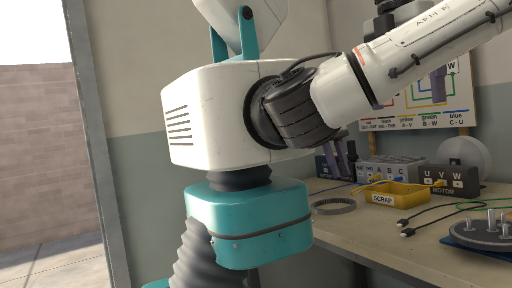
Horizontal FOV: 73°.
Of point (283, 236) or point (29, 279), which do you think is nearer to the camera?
point (283, 236)

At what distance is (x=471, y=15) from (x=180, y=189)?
3.673ft

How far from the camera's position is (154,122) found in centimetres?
128.0

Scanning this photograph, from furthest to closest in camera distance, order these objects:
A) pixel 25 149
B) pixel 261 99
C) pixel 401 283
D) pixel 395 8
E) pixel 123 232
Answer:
pixel 25 149
pixel 401 283
pixel 123 232
pixel 395 8
pixel 261 99

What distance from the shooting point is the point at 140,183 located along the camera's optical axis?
1.257m

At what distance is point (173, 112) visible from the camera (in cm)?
65.8

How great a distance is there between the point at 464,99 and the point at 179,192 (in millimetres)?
1022

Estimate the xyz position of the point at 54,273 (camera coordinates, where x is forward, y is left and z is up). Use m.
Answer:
(3.066, 1.773, -1.140)

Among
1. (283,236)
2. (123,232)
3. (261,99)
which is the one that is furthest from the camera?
(123,232)

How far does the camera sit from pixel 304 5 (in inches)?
62.18

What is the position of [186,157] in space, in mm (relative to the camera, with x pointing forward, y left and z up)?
(625, 125, -24)

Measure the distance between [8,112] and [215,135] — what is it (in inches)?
174.19

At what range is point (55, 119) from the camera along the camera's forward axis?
417.5cm

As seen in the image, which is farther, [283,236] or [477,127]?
[477,127]

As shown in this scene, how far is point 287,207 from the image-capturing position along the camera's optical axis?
590 millimetres

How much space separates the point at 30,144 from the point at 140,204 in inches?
140.85

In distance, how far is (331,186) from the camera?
1337mm

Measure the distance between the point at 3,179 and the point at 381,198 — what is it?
14.350 feet

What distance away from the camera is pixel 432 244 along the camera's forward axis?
27.27 inches

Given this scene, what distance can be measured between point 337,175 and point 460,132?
419 millimetres

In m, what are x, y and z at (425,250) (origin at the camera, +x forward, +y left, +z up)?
(0.670, -0.326, -0.205)

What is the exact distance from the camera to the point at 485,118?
42.51 inches

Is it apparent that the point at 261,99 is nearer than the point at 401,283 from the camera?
Yes
